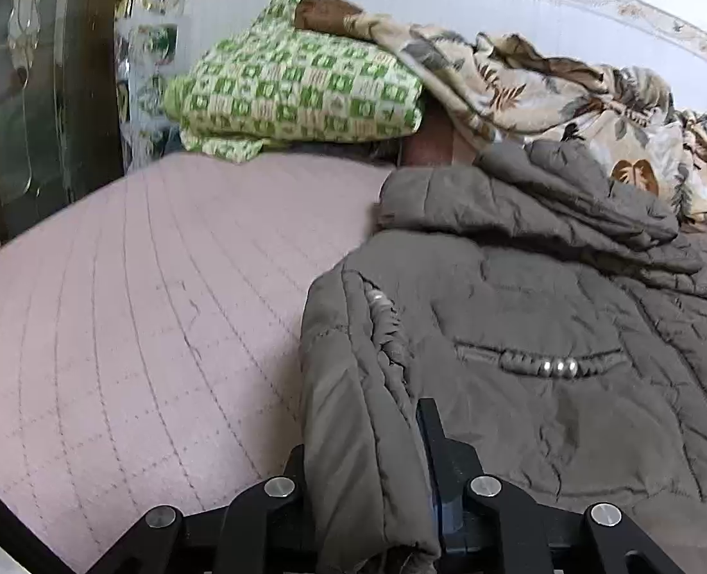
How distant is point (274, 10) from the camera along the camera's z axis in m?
0.810

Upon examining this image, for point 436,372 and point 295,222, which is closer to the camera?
point 436,372

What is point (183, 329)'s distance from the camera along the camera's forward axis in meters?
0.261

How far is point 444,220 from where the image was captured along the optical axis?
37.8 centimetres

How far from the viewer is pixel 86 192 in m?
0.915

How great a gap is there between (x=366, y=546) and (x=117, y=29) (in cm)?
119.0

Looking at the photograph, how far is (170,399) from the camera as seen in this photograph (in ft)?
0.668

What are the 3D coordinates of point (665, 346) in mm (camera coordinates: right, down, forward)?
(227, 40, 221)

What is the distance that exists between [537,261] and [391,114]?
41.2 cm

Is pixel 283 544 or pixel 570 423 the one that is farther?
pixel 570 423

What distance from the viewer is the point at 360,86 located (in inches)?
24.35

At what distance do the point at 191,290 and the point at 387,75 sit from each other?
0.513 m

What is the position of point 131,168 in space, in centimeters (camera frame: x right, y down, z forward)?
(-60.9, -32.8, 92.7)

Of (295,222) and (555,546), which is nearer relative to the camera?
(555,546)

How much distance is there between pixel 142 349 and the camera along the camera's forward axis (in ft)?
0.780

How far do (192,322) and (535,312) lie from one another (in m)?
0.241

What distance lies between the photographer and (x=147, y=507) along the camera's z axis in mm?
147

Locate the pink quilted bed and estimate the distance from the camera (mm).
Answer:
(129, 316), 270 mm
